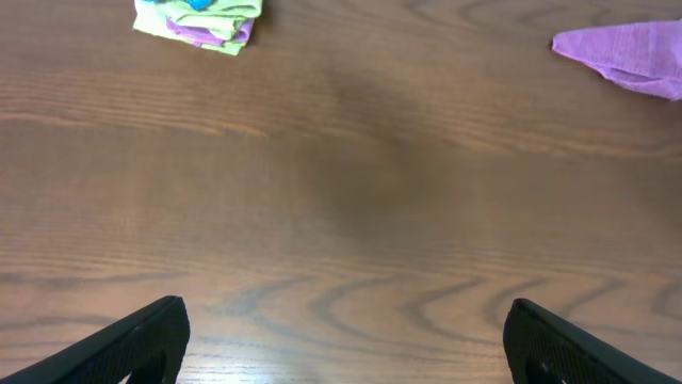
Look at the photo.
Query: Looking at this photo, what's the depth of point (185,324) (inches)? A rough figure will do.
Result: 4
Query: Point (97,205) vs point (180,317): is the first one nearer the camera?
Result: nope
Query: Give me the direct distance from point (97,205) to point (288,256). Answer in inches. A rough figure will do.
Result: 9
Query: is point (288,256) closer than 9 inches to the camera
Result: nope
